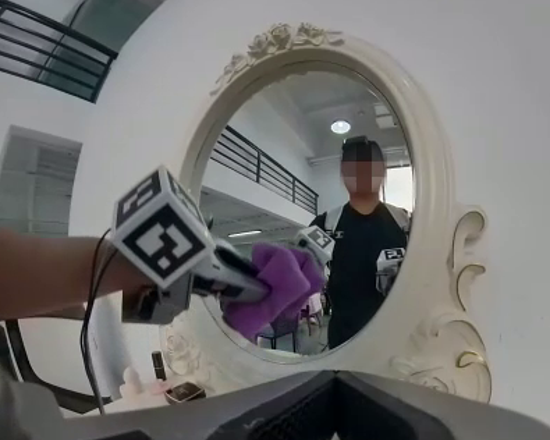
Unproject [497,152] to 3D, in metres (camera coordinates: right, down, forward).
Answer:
(0.258, -0.104, 0.170)

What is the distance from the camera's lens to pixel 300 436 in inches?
2.09

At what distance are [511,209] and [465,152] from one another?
0.295 feet

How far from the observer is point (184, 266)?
0.189m

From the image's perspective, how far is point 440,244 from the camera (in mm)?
186

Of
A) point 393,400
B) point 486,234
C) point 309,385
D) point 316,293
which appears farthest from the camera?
point 316,293

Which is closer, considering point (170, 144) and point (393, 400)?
point (393, 400)

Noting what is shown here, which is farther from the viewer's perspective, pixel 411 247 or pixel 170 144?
pixel 170 144

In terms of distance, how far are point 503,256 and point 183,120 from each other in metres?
0.675

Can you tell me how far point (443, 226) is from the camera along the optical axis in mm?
188

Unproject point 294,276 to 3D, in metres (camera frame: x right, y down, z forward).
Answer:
(0.025, 0.076, 0.279)

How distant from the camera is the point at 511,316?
0.126 m

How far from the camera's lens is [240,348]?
350mm

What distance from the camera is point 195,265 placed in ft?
0.681

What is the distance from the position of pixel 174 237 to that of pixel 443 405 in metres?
0.204

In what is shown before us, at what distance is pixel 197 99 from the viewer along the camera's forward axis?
514 mm

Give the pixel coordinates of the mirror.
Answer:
(302, 151)

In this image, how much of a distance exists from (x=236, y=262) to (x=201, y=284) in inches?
3.05
